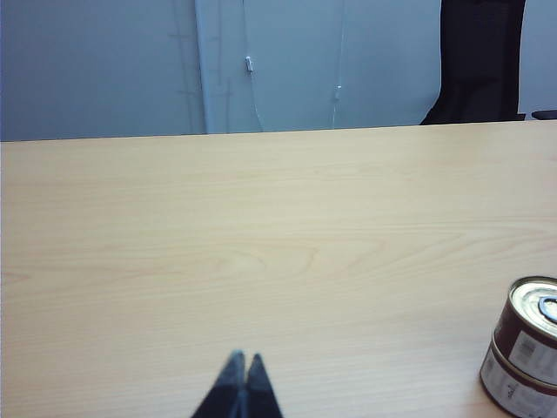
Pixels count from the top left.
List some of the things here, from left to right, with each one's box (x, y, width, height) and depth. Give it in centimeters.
- black office chair: [422, 0, 104, 125]; 138.0 cm
- brown tin can: [480, 341, 77, 77]; 23.5 cm
- brown tin can: [493, 276, 64, 109]; 22.7 cm

